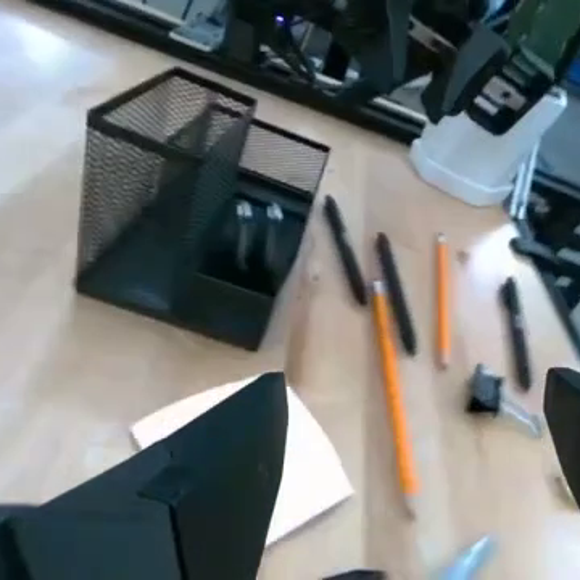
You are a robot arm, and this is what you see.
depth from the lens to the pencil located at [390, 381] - 31 centimeters
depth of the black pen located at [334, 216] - 44 centimeters
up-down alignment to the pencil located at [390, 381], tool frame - down 10 centimeters
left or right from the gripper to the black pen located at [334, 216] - left
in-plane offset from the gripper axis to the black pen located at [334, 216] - left 4 centimeters and down 3 centimeters
